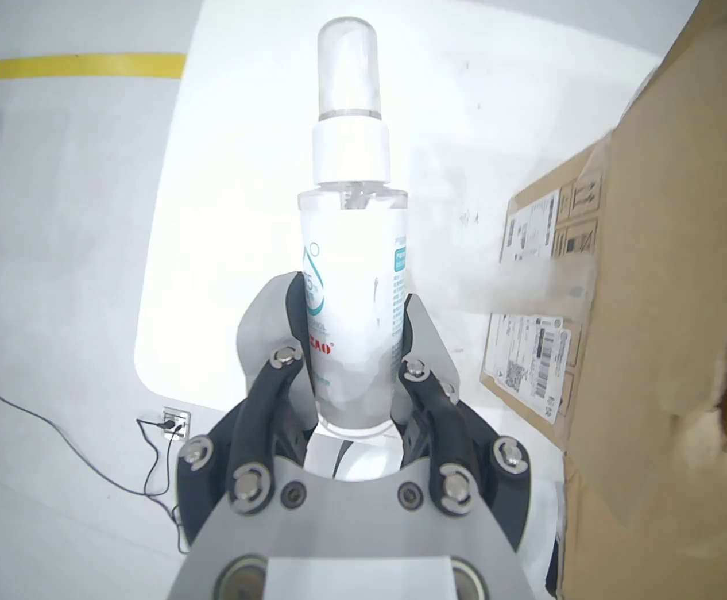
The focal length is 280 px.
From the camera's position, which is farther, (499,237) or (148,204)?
(148,204)

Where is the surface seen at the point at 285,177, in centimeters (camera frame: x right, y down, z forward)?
(-9.8, -15.4, 34.1)

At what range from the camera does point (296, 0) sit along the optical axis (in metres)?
0.327

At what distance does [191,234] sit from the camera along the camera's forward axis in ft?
1.138

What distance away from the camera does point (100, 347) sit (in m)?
0.961

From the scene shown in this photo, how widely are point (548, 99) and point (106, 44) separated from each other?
1523 mm

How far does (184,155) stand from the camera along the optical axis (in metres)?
0.341

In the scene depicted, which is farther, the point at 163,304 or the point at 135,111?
the point at 135,111

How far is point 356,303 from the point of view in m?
0.093

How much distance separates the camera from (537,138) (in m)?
0.334

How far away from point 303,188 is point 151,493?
1.347 m

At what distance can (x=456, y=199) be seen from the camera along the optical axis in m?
0.341

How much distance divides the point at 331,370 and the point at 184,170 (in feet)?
1.246

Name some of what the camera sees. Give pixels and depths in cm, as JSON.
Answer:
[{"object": "spray bottle", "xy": [350, 265], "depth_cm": 8.9}]

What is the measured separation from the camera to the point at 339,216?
0.084 m

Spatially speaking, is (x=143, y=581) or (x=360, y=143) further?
(x=143, y=581)

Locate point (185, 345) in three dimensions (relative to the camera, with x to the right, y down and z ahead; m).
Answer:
(-0.241, 0.062, 0.356)

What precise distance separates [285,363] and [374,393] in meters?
0.045
